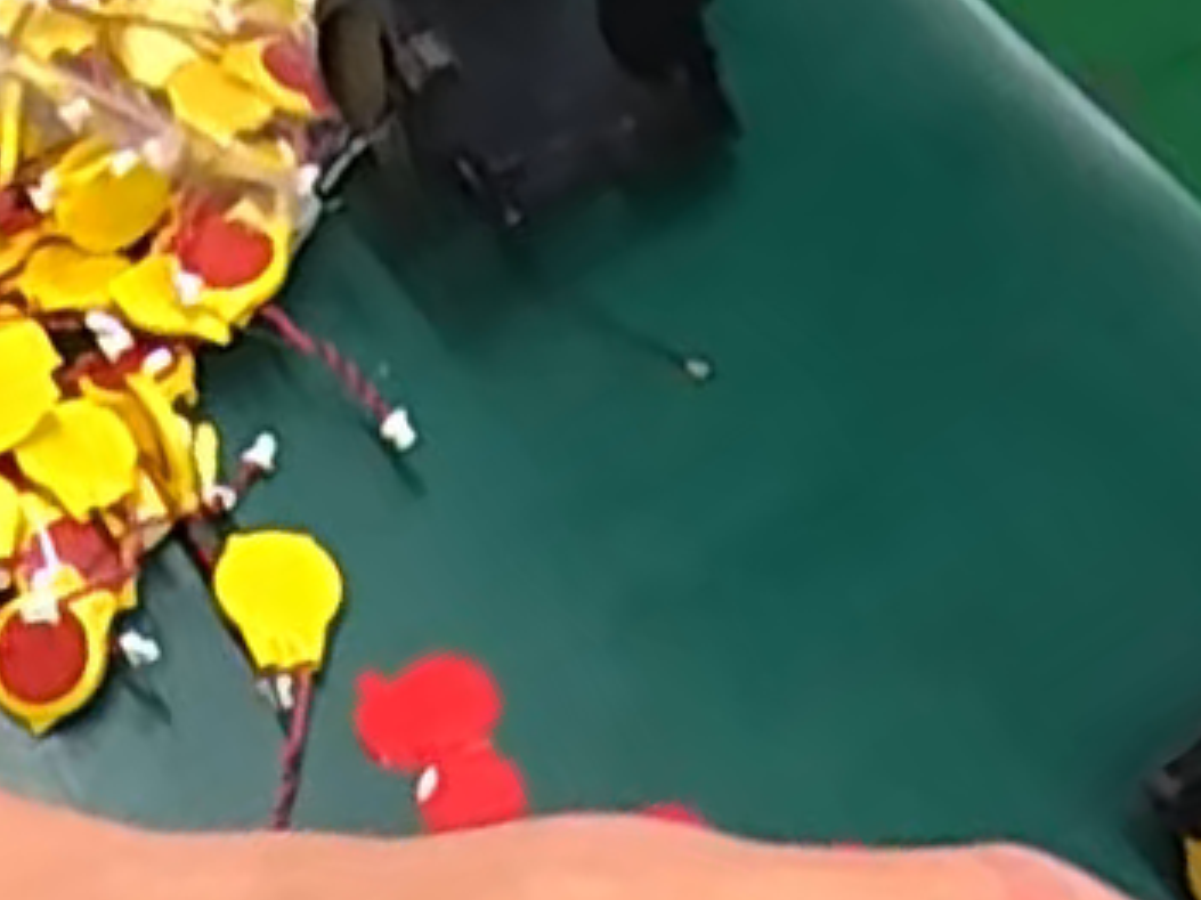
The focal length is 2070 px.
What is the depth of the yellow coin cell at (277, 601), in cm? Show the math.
Edge pixels: (274, 528), (274, 675)
Physical size: about 2.3 cm
Size in pixels = 675 - 528 = 147 px
Depth = focal length * physical size / size in pixels = 2070 * 2.3 / 147 = 32.4 cm
